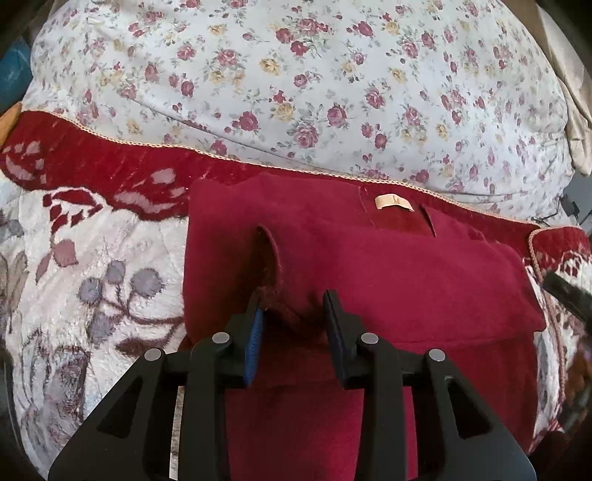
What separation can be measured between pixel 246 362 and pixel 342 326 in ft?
0.133

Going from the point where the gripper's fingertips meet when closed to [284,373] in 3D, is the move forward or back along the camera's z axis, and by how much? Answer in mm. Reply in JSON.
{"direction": "back", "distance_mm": 23}

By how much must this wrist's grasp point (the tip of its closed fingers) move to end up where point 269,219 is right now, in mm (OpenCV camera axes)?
(-16, -51, 28)

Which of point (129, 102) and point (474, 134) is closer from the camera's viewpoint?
point (129, 102)

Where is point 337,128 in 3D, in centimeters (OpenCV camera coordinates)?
(5.6, -14.6, 26.1)

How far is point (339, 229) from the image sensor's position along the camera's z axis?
0.185 m

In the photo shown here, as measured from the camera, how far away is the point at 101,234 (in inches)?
5.78

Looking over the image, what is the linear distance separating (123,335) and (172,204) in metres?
0.129

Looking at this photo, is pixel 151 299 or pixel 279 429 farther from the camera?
pixel 151 299

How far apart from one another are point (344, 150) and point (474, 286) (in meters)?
0.225

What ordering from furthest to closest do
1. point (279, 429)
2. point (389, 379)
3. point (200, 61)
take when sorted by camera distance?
point (200, 61) → point (279, 429) → point (389, 379)

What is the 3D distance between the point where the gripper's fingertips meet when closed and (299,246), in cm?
3.8

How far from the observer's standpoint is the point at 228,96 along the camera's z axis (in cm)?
23.1

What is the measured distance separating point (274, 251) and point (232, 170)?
0.550ft

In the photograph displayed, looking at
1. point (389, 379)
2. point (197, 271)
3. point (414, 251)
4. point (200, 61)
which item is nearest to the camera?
point (389, 379)

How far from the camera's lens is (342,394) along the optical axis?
108 mm

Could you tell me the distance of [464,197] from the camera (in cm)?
31.0

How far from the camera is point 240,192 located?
0.175 meters

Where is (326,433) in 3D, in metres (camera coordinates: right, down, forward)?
(0.019, 0.105, 0.092)

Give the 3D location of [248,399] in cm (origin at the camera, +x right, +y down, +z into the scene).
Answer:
(-2.3, 8.1, 9.7)

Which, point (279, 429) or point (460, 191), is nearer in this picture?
point (279, 429)

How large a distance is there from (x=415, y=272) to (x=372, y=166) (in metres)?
0.182

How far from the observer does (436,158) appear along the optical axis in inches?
11.00

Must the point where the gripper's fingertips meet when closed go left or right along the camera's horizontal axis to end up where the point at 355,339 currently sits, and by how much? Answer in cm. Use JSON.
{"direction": "right", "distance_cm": 2.4}

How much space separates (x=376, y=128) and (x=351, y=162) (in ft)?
0.196

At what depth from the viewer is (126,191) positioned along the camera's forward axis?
198 mm

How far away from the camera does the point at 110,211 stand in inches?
6.89
